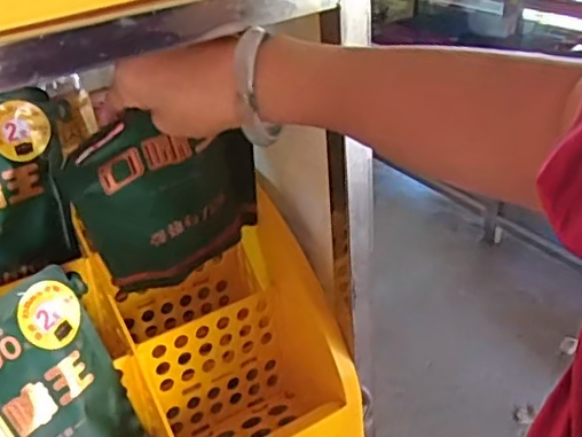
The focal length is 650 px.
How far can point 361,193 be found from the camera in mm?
507

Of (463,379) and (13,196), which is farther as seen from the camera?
(463,379)

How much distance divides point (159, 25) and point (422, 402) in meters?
1.340

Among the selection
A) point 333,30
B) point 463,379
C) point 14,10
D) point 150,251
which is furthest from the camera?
point 463,379

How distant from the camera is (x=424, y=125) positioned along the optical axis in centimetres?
36.9

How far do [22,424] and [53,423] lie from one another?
2.5 centimetres

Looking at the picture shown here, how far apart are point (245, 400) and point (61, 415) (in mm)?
203

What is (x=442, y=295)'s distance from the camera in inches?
74.40

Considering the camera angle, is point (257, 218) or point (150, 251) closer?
point (150, 251)

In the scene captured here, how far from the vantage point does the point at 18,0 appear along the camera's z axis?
0.340 metres

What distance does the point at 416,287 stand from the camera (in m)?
1.902

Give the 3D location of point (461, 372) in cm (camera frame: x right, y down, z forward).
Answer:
(41.0, 37.1, 158.8)

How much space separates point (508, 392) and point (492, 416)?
0.246ft

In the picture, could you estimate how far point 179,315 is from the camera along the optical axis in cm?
69.7

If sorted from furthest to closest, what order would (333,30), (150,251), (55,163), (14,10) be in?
(55,163), (150,251), (333,30), (14,10)

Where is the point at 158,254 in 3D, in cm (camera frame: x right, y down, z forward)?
(-11.4, 3.0, 55.8)

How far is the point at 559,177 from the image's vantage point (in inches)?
9.74

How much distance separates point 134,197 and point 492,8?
2.024 meters

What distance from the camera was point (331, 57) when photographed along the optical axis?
0.380 metres

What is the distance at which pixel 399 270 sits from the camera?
1.887 metres

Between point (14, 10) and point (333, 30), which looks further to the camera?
point (333, 30)

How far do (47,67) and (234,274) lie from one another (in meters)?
0.403

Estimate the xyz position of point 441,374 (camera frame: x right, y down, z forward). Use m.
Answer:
(0.361, 0.374, 1.578)
